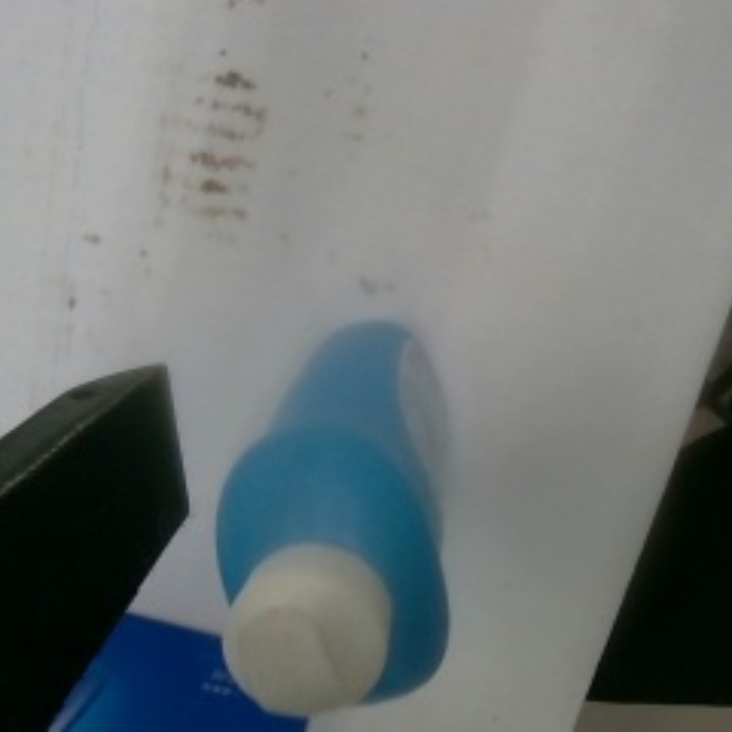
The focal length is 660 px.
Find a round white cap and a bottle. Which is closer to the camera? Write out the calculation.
Round white cap: pixel (306, 626), depth ≈ 11.9 cm
Bottle: pixel (327, 510), depth ≈ 14.5 cm
Depths: 11.9 < 14.5
Closer: round white cap
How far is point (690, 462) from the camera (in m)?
0.443
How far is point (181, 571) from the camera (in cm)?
33.2
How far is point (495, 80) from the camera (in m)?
0.281
